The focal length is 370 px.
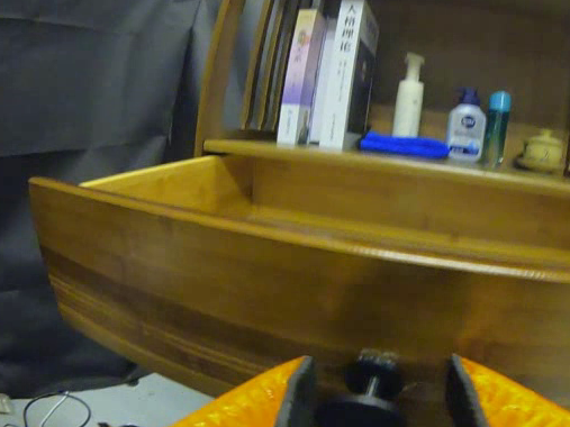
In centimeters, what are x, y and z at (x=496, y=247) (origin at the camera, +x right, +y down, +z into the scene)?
(26.0, 5.0, 40.3)

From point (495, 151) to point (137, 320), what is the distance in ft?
1.813

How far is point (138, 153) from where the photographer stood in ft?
2.925

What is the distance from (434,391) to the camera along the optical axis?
14.6 cm

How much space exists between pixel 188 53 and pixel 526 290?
104.9 cm

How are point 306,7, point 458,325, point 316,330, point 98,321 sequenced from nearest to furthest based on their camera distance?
point 458,325, point 316,330, point 98,321, point 306,7

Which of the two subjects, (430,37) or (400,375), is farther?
(430,37)

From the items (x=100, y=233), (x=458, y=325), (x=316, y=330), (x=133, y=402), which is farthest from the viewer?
(x=133, y=402)

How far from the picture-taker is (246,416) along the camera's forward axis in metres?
0.100

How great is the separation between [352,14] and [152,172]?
37.9 centimetres

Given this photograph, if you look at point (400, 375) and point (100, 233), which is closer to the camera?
point (400, 375)

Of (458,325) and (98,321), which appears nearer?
(458,325)

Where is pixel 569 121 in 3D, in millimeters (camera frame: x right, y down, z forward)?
(508, -205, 510)

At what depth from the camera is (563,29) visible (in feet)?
1.553

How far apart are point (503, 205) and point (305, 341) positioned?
34.6cm

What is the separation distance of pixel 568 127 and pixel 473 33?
27.9cm

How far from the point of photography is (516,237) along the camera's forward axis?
0.389 m

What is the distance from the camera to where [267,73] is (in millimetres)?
537

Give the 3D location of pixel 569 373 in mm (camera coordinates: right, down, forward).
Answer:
(125, 88, 116)

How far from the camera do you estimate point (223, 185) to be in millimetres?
454

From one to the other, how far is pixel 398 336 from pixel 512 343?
5.1 centimetres

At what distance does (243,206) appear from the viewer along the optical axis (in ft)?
1.668

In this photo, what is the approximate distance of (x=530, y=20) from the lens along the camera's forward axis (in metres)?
0.501
